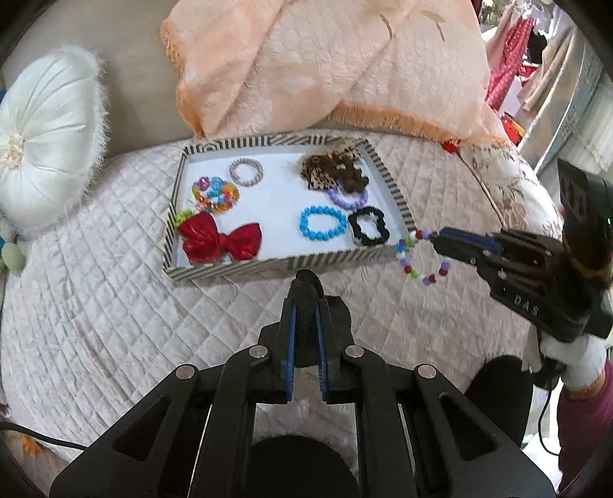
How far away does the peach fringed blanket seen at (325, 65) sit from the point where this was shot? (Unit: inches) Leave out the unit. 12.8
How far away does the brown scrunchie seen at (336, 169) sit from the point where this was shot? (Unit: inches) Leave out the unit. 14.0
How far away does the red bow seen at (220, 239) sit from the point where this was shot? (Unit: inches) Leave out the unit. 10.7
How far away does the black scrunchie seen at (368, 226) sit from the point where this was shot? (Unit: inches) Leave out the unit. 13.2
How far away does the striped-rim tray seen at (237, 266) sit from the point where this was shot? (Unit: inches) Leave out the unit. 10.0
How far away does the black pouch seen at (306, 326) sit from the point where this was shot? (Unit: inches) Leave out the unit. 4.6
